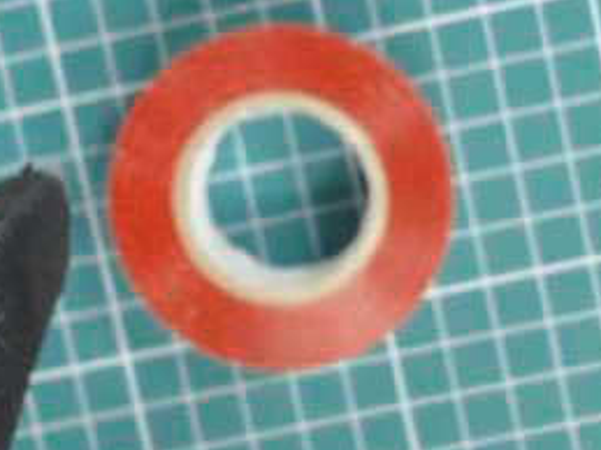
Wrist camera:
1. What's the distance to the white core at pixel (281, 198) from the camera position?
28 cm
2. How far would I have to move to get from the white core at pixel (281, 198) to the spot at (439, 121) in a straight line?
3 cm
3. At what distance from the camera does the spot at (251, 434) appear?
28 cm
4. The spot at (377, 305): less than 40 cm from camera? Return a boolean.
true
